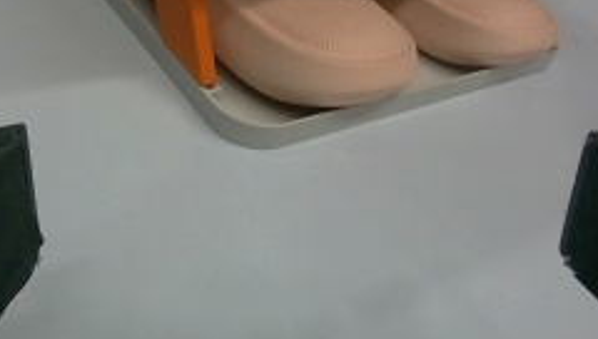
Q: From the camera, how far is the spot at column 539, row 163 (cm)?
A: About 25.8 centimetres.
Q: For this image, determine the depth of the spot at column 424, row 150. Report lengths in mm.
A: 243 millimetres, roughly.
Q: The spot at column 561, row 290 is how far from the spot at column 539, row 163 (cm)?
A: Roughly 7.5 centimetres.
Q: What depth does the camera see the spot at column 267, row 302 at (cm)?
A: Its depth is about 16.4 centimetres.
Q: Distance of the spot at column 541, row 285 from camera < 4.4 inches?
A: no
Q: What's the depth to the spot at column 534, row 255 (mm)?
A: 211 millimetres, roughly.
